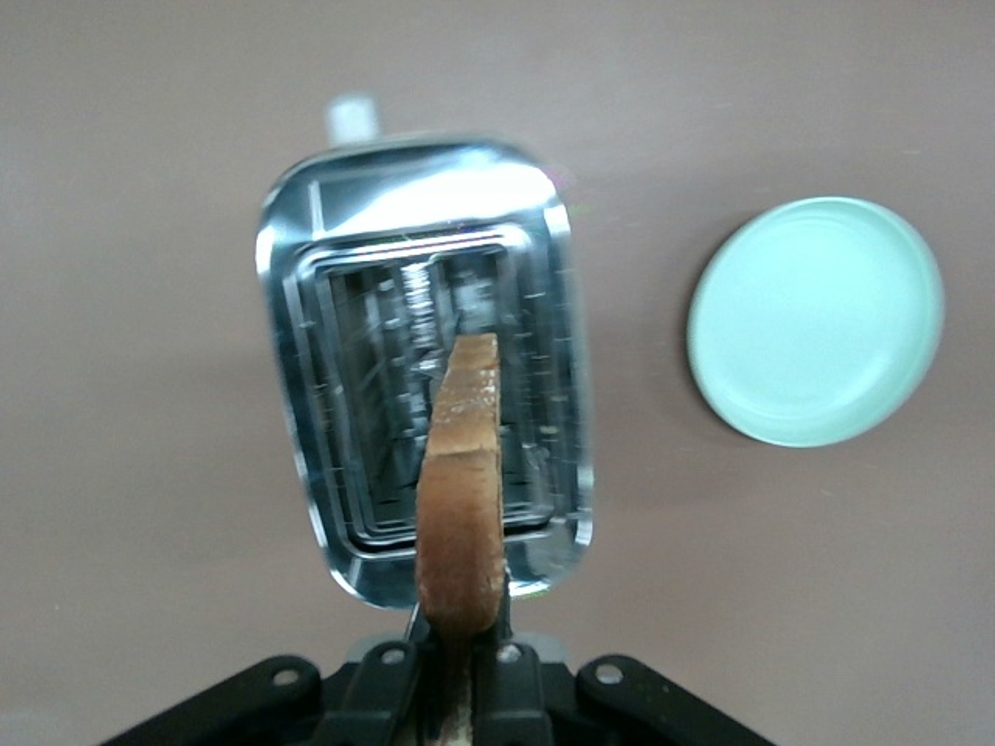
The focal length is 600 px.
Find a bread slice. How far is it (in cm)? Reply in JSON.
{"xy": [460, 535], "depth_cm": 12.3}
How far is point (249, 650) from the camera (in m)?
0.542
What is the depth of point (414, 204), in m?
0.280
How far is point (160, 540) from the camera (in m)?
0.511
